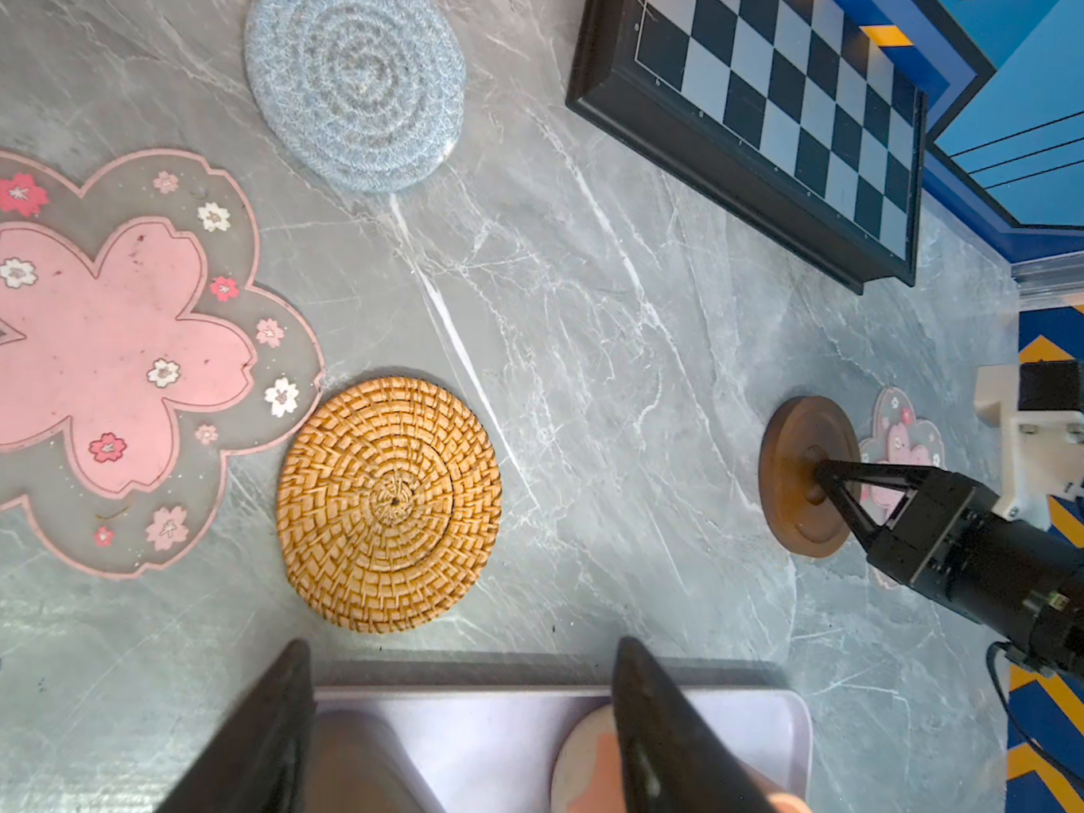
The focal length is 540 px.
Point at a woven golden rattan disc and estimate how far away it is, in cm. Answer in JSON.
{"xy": [390, 472], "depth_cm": 24.8}
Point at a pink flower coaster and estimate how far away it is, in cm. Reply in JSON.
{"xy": [67, 386], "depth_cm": 19.6}
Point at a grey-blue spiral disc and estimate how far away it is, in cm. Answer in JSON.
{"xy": [353, 54], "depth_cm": 25.2}
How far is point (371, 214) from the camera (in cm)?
25.5
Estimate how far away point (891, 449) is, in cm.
45.3
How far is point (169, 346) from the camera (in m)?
0.212
